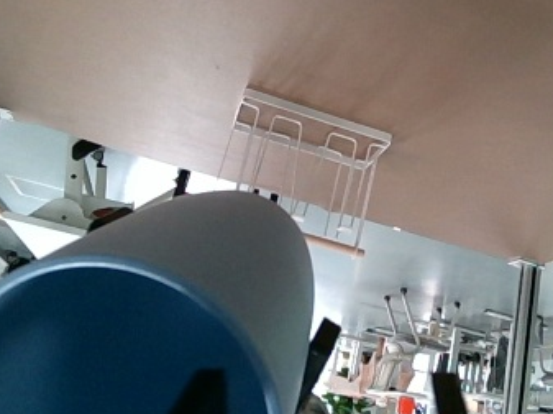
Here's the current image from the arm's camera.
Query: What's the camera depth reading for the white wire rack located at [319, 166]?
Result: Around 1123 mm
